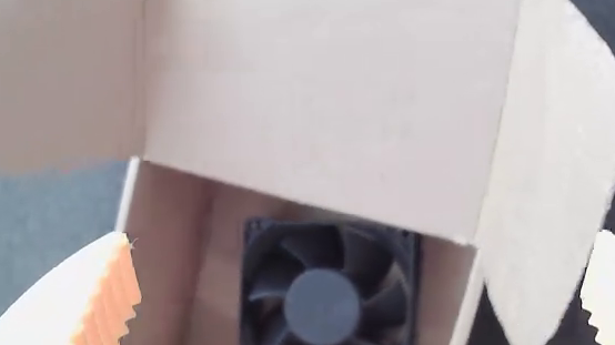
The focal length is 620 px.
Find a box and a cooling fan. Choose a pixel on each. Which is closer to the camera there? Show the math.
Box: pixel (299, 59), depth ≈ 24.0 cm
Cooling fan: pixel (329, 290), depth ≈ 31.4 cm
Comparison: 24.0 < 31.4
Answer: box
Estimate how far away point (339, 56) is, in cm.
23.4
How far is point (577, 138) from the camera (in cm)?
15.2
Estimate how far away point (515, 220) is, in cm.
19.5
